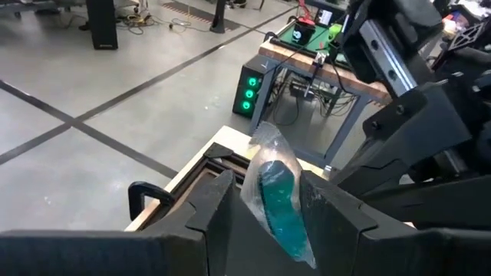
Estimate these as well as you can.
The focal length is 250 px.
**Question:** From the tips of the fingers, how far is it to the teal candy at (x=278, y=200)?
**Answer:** It's 0.009 m.

